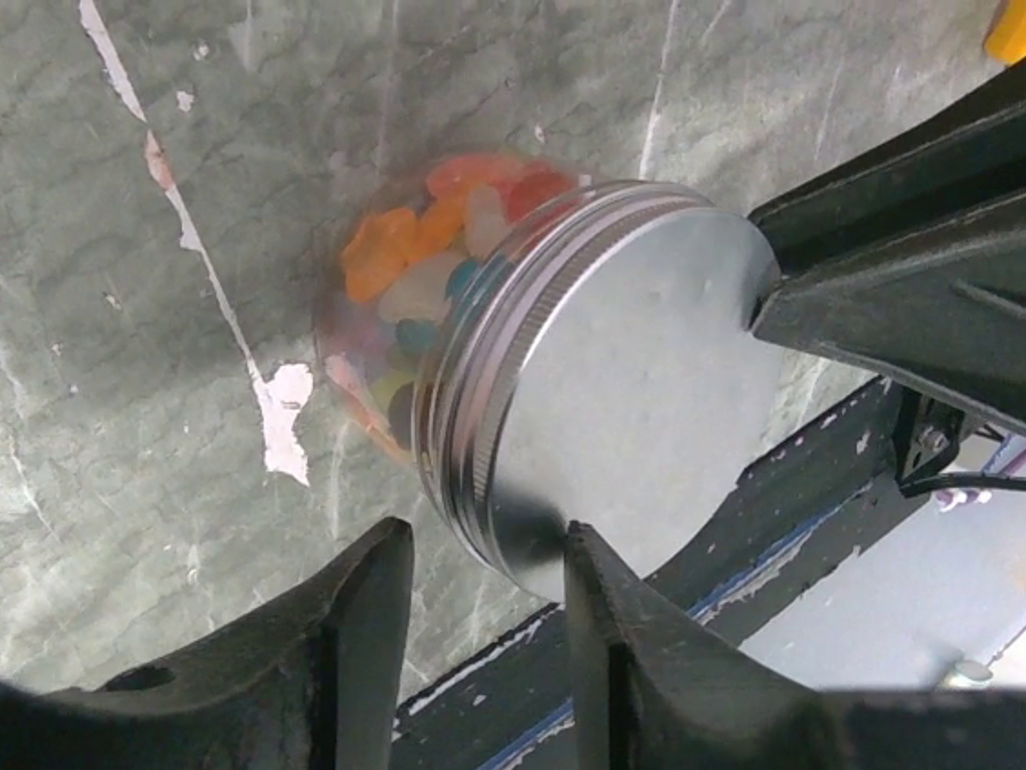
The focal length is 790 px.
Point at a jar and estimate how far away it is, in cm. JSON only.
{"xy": [550, 368], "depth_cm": 12.8}
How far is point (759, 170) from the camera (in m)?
0.24
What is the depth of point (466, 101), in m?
0.17
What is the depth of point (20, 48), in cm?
12.4
